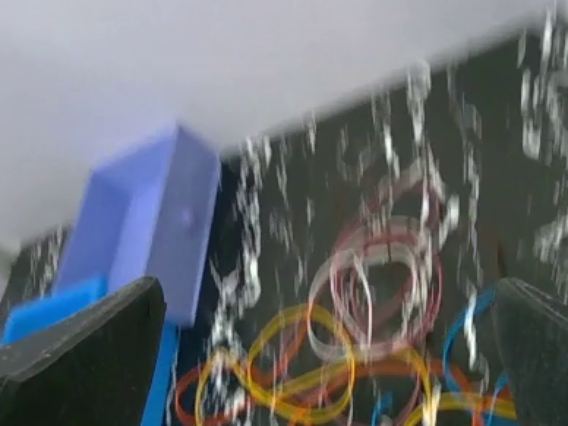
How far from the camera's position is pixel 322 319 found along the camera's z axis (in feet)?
1.668

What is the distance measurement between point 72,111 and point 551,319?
0.666 metres

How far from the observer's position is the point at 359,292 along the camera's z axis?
498mm

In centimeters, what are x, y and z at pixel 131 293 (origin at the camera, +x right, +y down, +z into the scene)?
(-3.4, 1.8, 13.2)

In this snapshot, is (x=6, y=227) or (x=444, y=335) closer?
(x=444, y=335)

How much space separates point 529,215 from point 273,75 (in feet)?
1.013

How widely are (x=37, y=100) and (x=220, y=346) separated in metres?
0.353

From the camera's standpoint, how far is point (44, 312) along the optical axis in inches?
23.85

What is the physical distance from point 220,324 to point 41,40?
338 mm

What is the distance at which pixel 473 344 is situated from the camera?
1.340ft

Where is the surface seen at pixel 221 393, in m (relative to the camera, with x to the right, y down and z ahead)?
(-0.057, 0.168, 0.542)

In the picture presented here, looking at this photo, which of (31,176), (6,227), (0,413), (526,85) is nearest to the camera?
(0,413)

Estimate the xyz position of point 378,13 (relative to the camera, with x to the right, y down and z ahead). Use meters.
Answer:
(0.089, -0.187, 0.532)

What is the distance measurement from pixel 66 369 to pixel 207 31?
51.6cm

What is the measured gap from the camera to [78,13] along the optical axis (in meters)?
0.566

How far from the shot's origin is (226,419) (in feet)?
1.715

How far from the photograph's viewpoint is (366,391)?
1.462 feet

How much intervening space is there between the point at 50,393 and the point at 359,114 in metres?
0.550

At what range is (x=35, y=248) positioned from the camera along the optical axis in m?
0.943

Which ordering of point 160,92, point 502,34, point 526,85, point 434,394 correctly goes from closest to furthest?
1. point 434,394
2. point 526,85
3. point 502,34
4. point 160,92

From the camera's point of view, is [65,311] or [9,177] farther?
[9,177]

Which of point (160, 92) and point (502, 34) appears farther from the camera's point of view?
point (160, 92)

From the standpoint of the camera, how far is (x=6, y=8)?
22.32 inches
